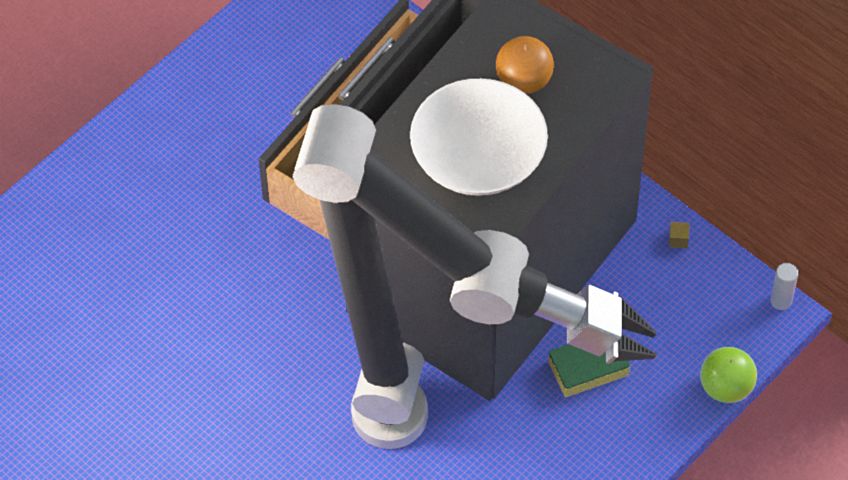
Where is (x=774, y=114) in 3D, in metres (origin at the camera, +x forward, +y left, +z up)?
(4.648, -0.592, 0.212)

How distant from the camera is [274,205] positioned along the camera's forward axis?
4.135 meters

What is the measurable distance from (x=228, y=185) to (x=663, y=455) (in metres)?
0.816

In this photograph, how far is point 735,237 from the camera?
5032 millimetres

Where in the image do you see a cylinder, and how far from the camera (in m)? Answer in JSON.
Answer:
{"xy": [784, 286], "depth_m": 4.139}

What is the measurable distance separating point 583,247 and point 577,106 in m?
0.283

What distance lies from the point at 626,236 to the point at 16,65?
156.6cm

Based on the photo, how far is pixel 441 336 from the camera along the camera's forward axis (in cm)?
405.8

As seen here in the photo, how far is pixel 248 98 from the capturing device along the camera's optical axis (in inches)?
173.74

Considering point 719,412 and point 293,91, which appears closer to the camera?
point 719,412

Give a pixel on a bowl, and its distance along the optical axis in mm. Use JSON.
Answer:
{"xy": [478, 136], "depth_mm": 3881}

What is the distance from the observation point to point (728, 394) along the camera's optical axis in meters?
4.067

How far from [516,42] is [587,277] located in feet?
1.603

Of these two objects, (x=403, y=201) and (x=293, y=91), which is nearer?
(x=403, y=201)

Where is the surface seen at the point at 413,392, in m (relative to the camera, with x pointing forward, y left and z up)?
(3.998, 0.015, -0.222)

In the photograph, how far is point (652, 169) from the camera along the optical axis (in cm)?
508.7

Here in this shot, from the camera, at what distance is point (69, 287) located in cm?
423.2

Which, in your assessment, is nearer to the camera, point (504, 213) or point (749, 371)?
point (504, 213)

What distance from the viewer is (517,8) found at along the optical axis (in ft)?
13.131
